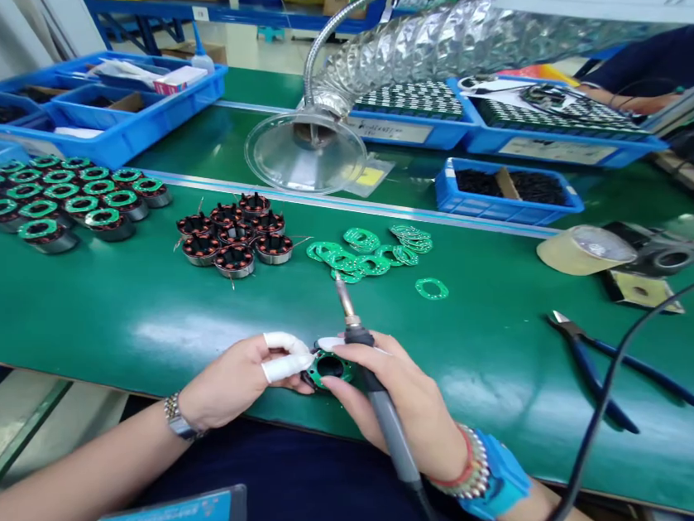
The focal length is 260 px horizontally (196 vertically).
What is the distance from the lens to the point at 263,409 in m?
0.24

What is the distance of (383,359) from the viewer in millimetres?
186

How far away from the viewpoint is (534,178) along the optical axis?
54.7 cm

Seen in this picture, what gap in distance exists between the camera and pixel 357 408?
0.650ft

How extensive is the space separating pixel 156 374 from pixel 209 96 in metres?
0.82

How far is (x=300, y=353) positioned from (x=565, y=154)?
0.82 m

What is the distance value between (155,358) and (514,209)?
60.7cm

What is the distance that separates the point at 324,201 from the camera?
452mm

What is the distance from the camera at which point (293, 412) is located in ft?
0.81

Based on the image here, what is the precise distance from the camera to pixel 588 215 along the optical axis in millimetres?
947

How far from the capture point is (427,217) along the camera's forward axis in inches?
19.58

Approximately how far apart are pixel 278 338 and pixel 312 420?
10.8 cm

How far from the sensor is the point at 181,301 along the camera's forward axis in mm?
285

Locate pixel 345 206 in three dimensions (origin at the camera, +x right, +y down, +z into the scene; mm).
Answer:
(-6, -124, 461)

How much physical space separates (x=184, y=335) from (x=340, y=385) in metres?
0.18

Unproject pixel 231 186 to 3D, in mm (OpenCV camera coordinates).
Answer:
(-190, -163, 397)

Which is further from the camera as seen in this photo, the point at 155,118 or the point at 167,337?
the point at 155,118

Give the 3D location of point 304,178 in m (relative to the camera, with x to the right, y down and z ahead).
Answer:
(-0.076, -0.191, 0.450)

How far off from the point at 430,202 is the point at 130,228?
0.54m
